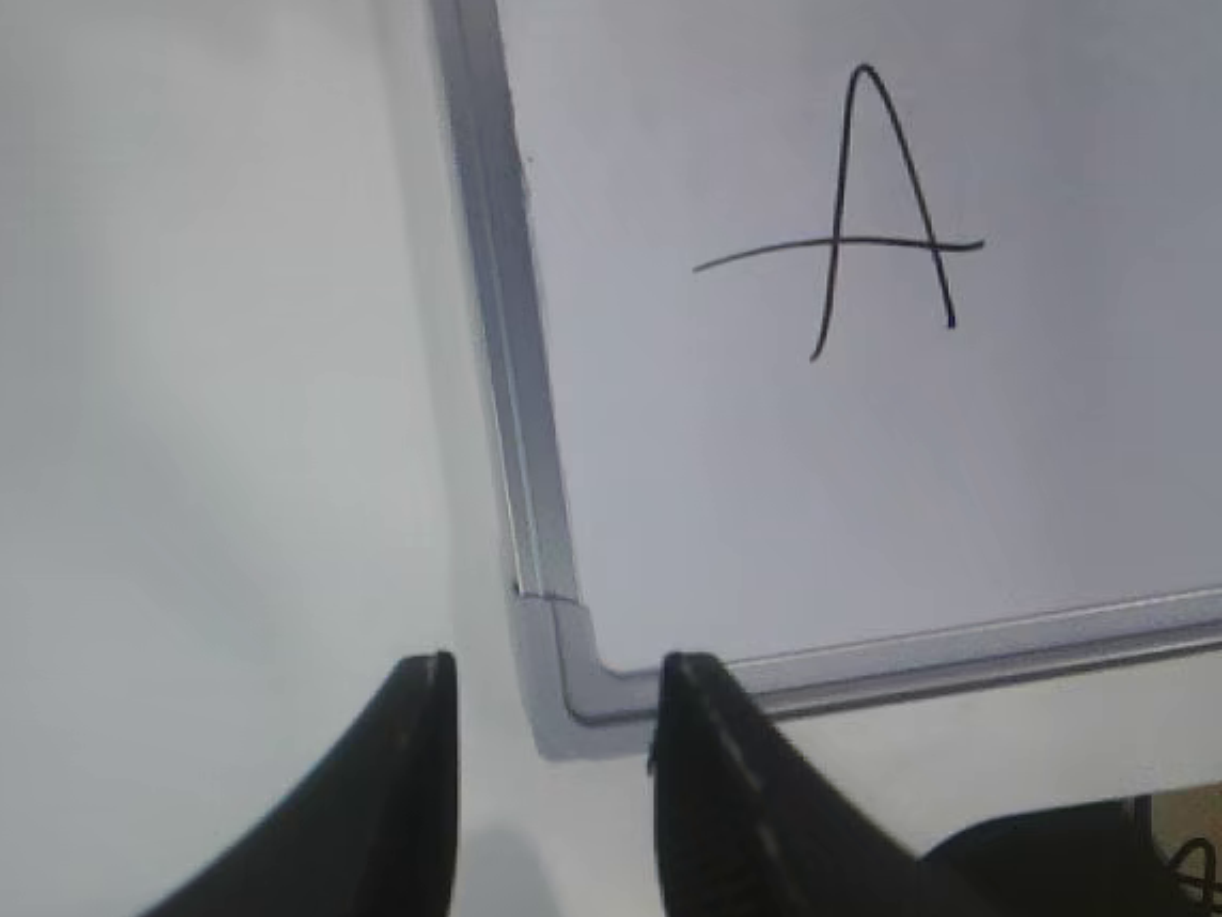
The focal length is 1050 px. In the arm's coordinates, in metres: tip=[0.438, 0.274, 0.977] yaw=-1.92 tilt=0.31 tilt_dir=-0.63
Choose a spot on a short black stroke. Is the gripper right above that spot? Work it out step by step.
Short black stroke: pixel (864, 71)
Spot straight below the gripper: (496, 533)
Error right in the picture ≈ 0.101 m
Error up in the picture ≈ 0.128 m
Picture right, in the arm's axes = (cos(yaw), sin(yaw)) = (cos(-1.92), sin(-1.92)) = (-0.342, -0.940)
Picture up, in the arm's axes = (-sin(yaw), cos(yaw)) = (0.940, -0.342)
Move = error right · picture right + error up · picture up = 0.101 · (-0.342, -0.940) + 0.128 · (0.940, -0.342) = (0.086, -0.139) m
Target = tip + move = (0.438, 0.274) + (0.086, -0.139) = (0.524, 0.135) m
Length of the move = √(0.086² + (-0.139)²) = 0.163 m
Lined up (within 0.02 m)? 0.163 ≥ 0.02, so no
